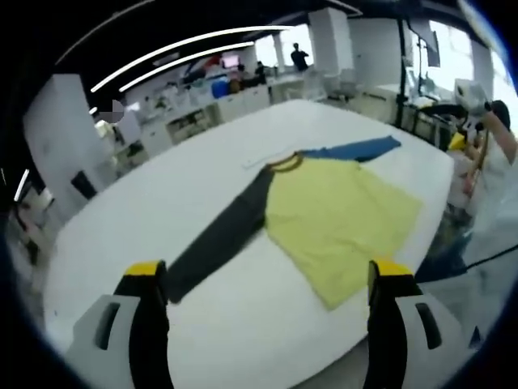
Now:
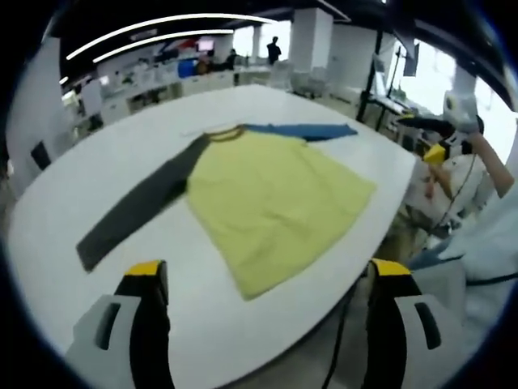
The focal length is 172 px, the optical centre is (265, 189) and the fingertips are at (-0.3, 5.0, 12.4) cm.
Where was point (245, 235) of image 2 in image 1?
[325, 261]
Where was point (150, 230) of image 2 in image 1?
[237, 264]
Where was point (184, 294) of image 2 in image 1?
[274, 315]
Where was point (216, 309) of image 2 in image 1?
[303, 323]
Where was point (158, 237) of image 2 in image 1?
[245, 270]
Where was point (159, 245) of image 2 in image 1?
[248, 278]
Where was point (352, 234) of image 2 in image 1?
[404, 253]
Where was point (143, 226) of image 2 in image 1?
[229, 261]
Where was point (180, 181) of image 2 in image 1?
[258, 218]
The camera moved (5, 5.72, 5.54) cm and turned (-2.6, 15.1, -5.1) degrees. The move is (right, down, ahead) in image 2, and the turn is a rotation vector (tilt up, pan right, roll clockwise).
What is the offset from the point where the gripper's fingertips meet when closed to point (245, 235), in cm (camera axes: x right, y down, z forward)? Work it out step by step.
In image 1: (325, 261)
Lens distortion: too large to triangulate
Depth: about 25.8 cm
Right of the camera: about -3.1 cm
Down from the camera: about 7.1 cm
Offset = (right, down, depth) - fingertips = (-3.1, 7.1, 25.8) - (-0.3, 5.0, 12.4) = (-2.8, 2.1, 13.4) cm
Between the fingers? no
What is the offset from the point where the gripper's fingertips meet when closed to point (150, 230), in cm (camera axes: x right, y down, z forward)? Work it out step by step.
In image 1: (237, 264)
Lens distortion: too large to triangulate
Depth: about 24.6 cm
Right of the camera: about -20.1 cm
Down from the camera: about 7.2 cm
Offset = (right, down, depth) - fingertips = (-20.1, 7.2, 24.6) - (-0.3, 5.0, 12.4) = (-19.8, 2.2, 12.2) cm
Between the fingers? no
